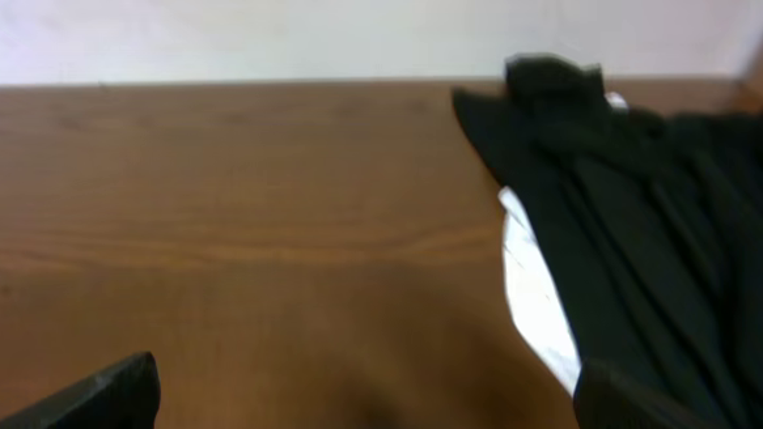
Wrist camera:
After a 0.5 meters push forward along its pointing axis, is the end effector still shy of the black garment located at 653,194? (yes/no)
no
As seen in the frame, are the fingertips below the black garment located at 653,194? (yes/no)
Yes.
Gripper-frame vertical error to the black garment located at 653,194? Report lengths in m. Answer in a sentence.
The gripper's vertical error to the black garment located at 653,194, expressed in its own frame, is 0.037 meters down.
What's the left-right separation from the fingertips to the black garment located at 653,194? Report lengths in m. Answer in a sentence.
Taken left-right from the claw, the black garment located at 653,194 is located 0.223 meters to the right.
